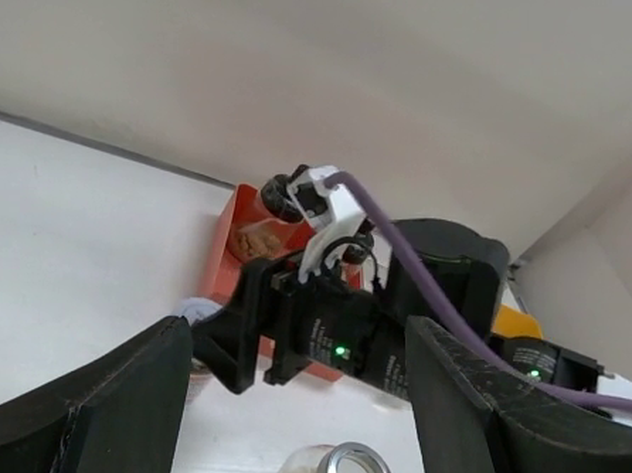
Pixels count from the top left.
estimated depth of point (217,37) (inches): 25.1
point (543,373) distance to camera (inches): 13.1
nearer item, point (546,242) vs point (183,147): point (183,147)
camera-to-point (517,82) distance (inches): 30.5
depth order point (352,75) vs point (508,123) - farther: point (508,123)
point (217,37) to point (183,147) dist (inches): 6.3
